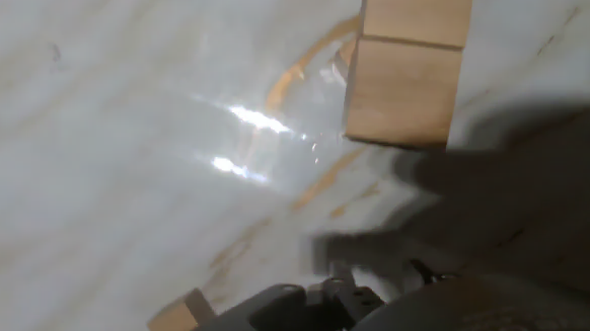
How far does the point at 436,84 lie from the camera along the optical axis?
223 mm

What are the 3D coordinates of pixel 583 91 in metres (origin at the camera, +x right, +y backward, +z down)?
(0.195, -0.311, -0.050)

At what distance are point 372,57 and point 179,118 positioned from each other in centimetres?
15.9

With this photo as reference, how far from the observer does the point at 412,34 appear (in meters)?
0.22

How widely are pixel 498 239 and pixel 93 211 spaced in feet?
0.94

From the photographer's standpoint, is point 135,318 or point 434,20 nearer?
point 434,20

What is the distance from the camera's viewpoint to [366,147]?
32.0 cm

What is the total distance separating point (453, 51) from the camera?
0.728ft

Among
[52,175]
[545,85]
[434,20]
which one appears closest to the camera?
[434,20]

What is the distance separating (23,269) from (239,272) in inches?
6.24

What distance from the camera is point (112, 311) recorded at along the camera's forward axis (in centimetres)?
33.5

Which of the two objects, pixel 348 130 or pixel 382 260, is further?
pixel 382 260

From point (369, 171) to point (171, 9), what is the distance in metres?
0.18

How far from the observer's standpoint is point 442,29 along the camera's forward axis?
0.726 ft

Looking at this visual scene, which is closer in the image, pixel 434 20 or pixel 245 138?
pixel 434 20

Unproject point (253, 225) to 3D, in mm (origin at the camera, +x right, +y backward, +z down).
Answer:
(-29, -326, 43)

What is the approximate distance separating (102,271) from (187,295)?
0.214 feet

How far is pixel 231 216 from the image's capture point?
0.33 meters

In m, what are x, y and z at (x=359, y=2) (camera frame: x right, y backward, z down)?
(0.044, -0.316, -0.112)

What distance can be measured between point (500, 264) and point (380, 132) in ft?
0.53

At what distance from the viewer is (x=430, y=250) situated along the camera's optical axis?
32.1 centimetres

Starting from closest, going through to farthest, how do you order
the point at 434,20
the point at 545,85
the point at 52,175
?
the point at 434,20 → the point at 545,85 → the point at 52,175

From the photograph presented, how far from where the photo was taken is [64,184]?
33.3 centimetres
